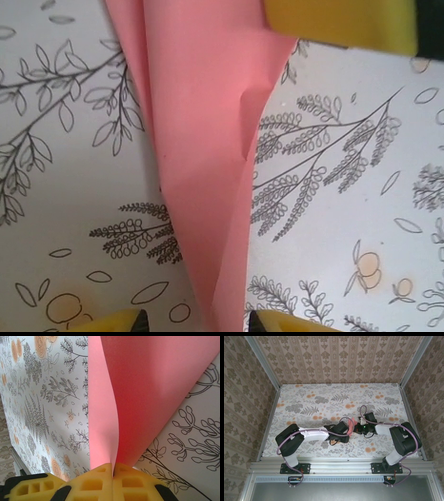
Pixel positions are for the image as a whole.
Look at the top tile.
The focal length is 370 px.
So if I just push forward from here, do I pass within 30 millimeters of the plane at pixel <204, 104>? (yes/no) no
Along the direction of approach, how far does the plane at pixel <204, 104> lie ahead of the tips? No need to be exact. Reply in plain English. The forward distance from the fingertips along the gripper's pointing direction to the plane at pixel <204, 104> is 0.03 meters.
